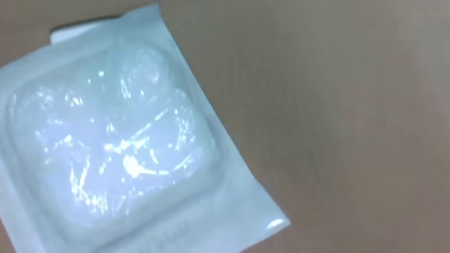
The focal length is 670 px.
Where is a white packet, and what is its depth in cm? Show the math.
Position in the image: (123, 190)
Opposite edges: (4, 224), (217, 118)
Apparent span = √((217 − 4)² + (224 − 118)²) = 238 px
True span ≈ 7.2 cm
Distance from the camera = focal length × true span ÷ apparent span = 670 × 7.2 ÷ 238 = 20.3 cm
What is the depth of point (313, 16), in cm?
24.4
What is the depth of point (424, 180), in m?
0.227
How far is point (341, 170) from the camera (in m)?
0.223
